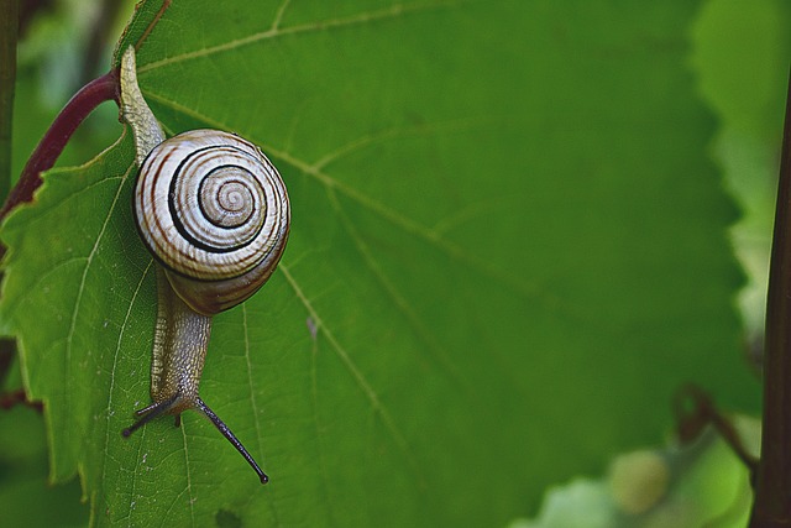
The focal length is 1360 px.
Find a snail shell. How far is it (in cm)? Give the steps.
Location: (213, 217)
Edge pixels: (193, 130), (232, 306)
Apparent span = √((232 − 193)² + (306 − 130)²) = 180 px
Actual span ≈ 2.1 cm
Distance from the camera = focal length × actual span ÷ apparent span = 1360 × 2.1 ÷ 180 = 15.9 cm
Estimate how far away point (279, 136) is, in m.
0.178
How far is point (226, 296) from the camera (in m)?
0.160
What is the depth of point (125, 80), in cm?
15.8
